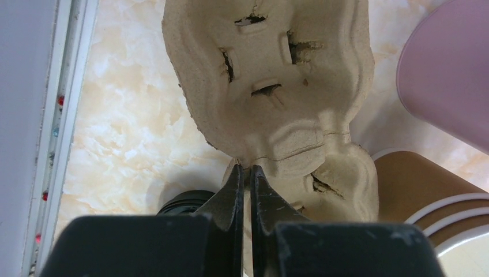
<question>the pink straw cup at (450, 63) or the pulp carrier at (271, 75) closer to fingers
Use a full sentence.</question>
<answer>Weighing the pink straw cup at (450, 63) against the pulp carrier at (271, 75), the one closer to the hand is the pulp carrier.</answer>
